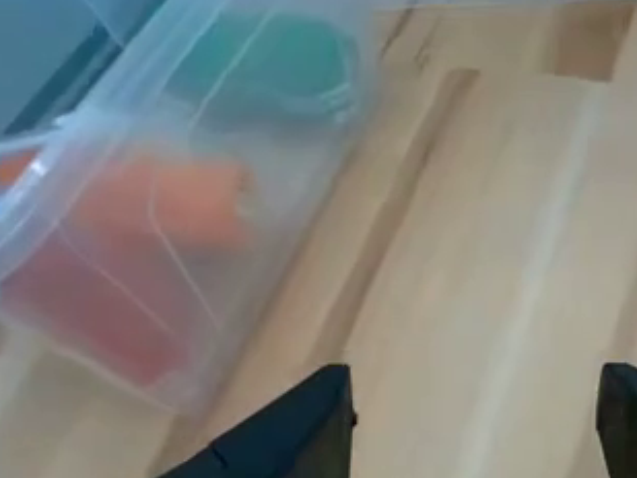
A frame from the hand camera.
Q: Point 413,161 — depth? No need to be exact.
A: Roughly 35 centimetres.
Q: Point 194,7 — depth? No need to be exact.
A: Roughly 23 centimetres.
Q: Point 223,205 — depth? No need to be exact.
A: Roughly 29 centimetres.
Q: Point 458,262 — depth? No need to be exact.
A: Roughly 31 centimetres.
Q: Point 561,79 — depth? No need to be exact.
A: Roughly 36 centimetres.
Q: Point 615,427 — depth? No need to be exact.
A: Roughly 9 centimetres.
